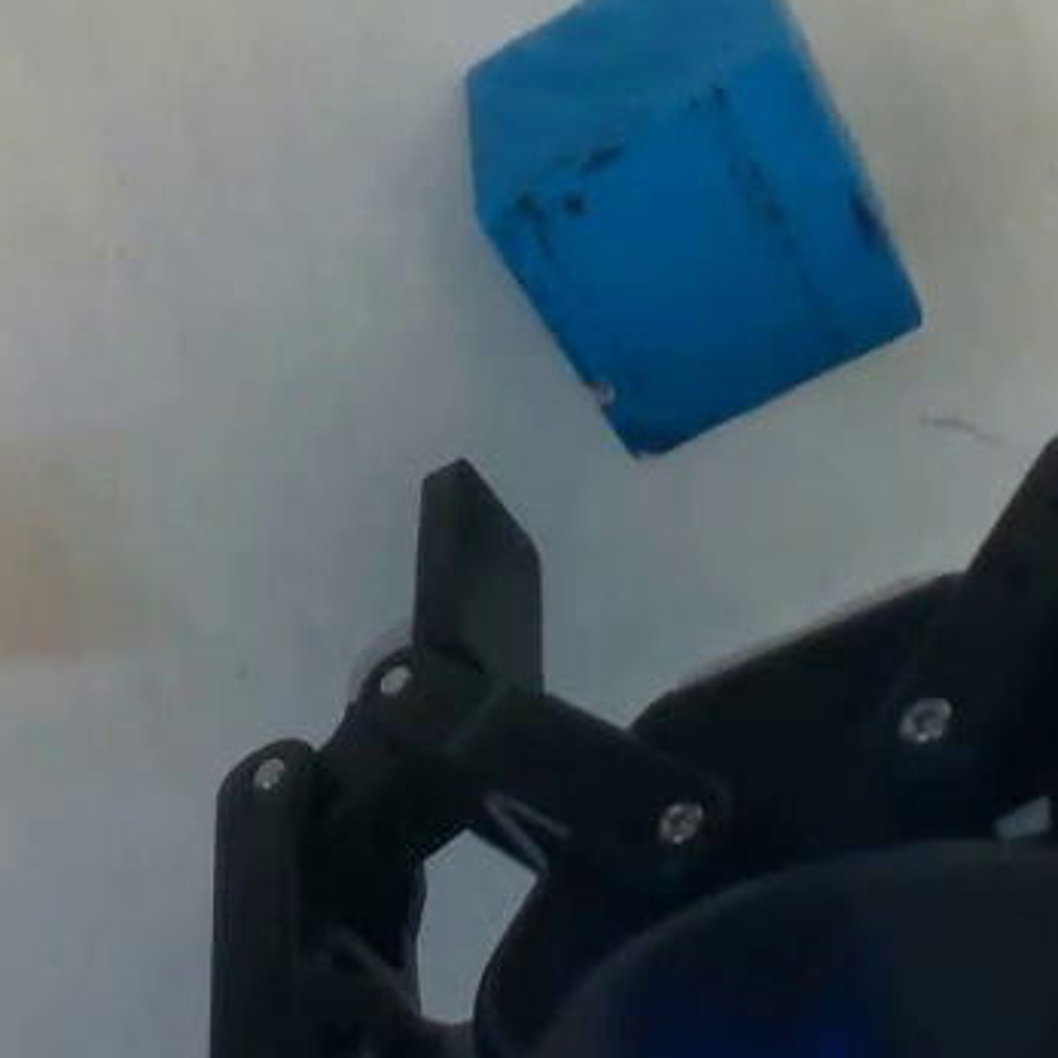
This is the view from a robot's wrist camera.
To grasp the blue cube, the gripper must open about 49 millimetres.
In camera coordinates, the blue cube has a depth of 252 millimetres.
